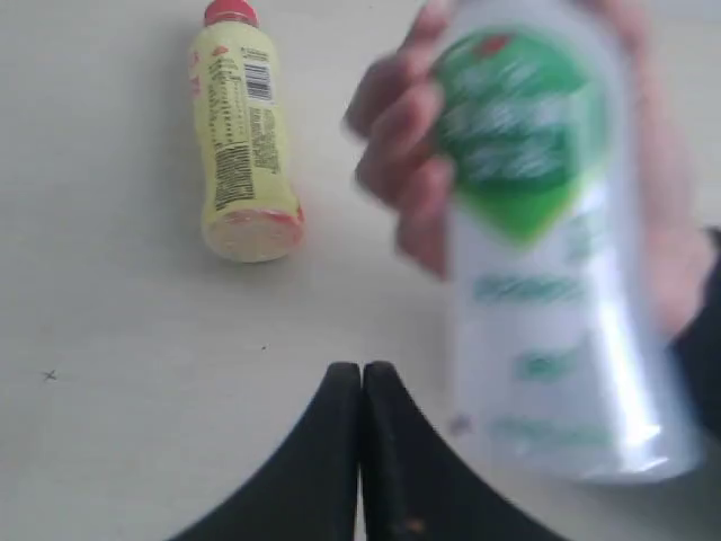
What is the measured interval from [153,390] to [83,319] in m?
0.071

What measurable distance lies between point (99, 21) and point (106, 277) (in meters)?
0.240

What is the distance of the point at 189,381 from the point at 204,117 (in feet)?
0.555

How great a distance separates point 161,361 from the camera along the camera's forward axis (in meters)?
0.359

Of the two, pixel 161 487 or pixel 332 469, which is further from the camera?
pixel 161 487

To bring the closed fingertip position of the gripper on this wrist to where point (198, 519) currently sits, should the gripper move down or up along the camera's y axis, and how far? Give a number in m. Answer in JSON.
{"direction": "down", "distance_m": 0.120}

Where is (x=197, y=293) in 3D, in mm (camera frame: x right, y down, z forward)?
(-109, 30, 378)

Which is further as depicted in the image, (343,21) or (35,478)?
(343,21)

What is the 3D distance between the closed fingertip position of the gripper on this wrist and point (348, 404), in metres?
0.025

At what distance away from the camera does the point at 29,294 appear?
1.248 feet

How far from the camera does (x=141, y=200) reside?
409 mm

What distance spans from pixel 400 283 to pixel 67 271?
0.756 ft

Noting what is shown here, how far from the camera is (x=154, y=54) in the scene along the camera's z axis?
0.466 meters

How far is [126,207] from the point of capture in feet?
1.334

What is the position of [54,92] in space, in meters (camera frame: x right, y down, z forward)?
(-0.244, -0.126, 0.451)

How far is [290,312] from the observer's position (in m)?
0.370

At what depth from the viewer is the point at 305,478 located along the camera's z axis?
7.4 centimetres

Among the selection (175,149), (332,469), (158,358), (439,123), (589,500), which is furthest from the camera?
(175,149)

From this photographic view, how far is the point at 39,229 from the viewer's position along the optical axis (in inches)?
15.78

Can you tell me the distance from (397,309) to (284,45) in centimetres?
24.8

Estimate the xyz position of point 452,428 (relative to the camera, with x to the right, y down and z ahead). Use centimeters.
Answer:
(5.6, 10.7, 33.4)

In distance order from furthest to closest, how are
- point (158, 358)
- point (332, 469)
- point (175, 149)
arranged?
1. point (175, 149)
2. point (158, 358)
3. point (332, 469)

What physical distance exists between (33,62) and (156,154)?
147 mm

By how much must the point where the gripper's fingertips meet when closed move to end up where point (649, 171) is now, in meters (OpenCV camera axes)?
(0.098, -0.060, 0.071)

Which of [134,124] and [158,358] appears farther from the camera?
[134,124]

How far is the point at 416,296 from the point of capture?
1.221 feet

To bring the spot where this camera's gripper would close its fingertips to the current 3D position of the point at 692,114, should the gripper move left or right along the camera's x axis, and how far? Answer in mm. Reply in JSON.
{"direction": "right", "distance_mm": 255}
